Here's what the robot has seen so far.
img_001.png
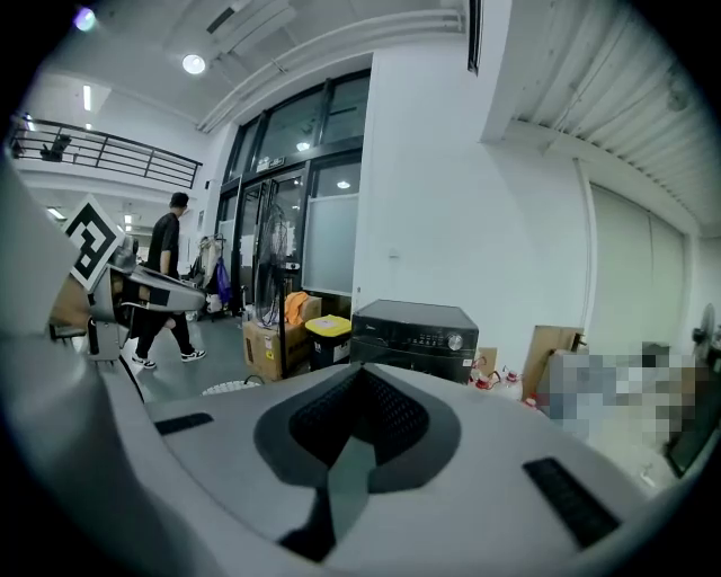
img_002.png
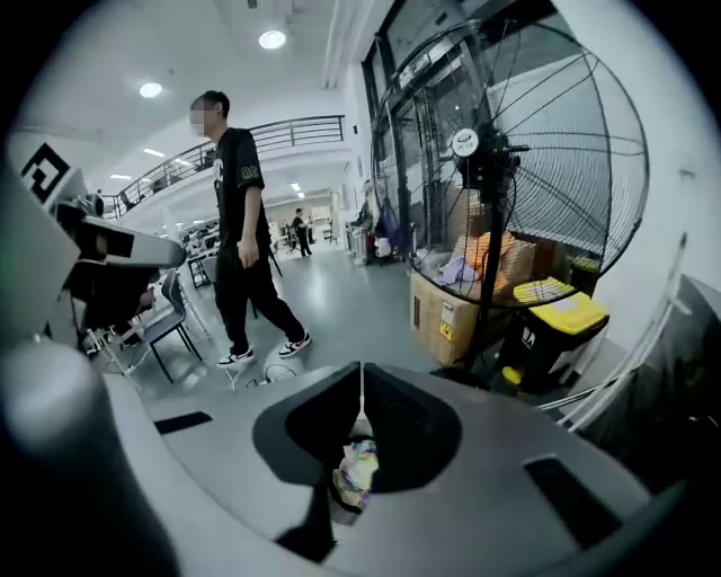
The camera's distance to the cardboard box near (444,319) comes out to 0.86 meters.
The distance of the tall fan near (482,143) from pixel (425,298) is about 0.85 meters.
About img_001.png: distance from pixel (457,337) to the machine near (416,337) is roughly 0.18 meters
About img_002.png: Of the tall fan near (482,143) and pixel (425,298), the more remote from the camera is pixel (425,298).
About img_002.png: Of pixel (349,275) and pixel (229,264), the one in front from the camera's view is pixel (229,264).
